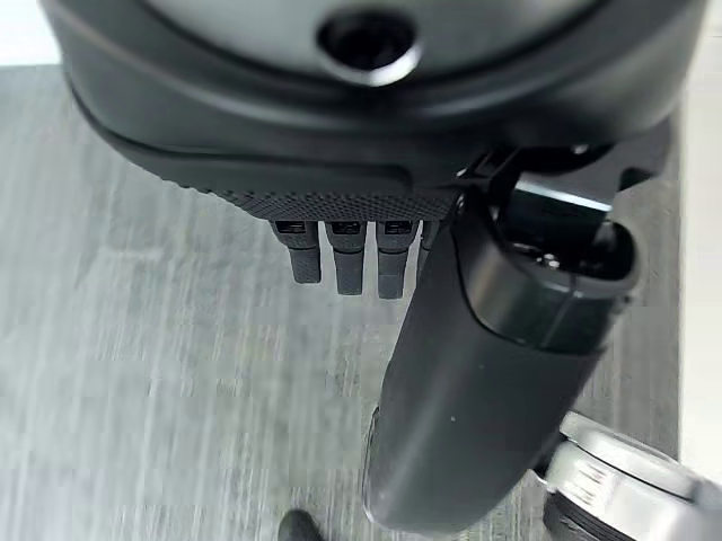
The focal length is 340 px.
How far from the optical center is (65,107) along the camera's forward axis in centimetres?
68.5

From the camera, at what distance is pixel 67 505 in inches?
23.59

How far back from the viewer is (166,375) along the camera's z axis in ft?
2.041

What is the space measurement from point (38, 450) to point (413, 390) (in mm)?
869

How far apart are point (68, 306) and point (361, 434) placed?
601 mm

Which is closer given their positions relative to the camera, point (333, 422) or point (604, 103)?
point (604, 103)

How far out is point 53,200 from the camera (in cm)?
66.4

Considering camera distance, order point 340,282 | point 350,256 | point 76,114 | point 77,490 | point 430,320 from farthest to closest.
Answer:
point 76,114 > point 77,490 > point 340,282 > point 350,256 > point 430,320

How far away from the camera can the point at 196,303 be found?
0.635m

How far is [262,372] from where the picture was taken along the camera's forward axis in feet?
2.021

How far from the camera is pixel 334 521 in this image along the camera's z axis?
1.908 feet

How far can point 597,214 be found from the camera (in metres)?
0.058

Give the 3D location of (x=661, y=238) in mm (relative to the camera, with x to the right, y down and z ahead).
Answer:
(496, -80, 595)

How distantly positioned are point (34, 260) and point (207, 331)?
1.225 ft

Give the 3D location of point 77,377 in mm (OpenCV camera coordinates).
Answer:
(-555, 172, 625)

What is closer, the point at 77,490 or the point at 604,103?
the point at 604,103

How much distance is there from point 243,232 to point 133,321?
10.29 inches

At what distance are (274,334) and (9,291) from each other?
1.724 feet

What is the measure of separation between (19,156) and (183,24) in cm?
97.0

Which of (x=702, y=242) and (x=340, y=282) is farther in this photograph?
(x=702, y=242)

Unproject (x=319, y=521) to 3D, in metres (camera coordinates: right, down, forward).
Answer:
(-0.099, 0.406, 0.583)

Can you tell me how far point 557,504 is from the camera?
21.4cm

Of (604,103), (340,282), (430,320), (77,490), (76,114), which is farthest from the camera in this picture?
(76,114)
